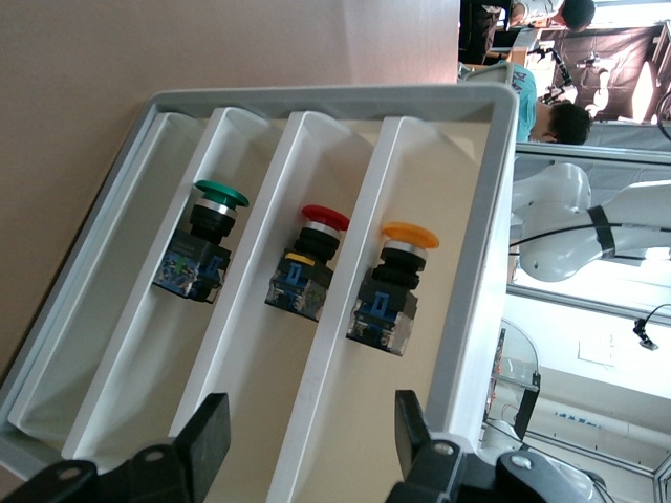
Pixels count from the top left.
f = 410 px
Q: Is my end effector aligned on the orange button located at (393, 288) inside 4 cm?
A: no
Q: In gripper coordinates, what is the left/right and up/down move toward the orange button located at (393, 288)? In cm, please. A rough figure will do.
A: 4 cm to the right, 4 cm up
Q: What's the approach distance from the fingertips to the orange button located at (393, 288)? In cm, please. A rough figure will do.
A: 8 cm
